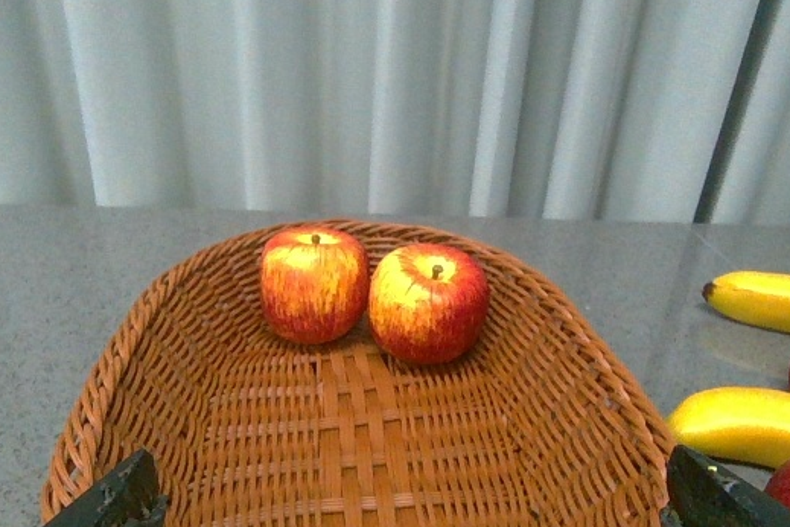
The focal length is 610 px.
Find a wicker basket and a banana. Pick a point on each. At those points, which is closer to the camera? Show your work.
Wicker basket: at (385, 521), depth ≈ 27.0 cm
Banana: at (767, 300), depth ≈ 43.4 cm
Compare the depths: 27.0 < 43.4
Closer to the camera: wicker basket
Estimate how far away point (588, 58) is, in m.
0.577
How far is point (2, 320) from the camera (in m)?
0.444
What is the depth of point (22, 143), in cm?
65.5
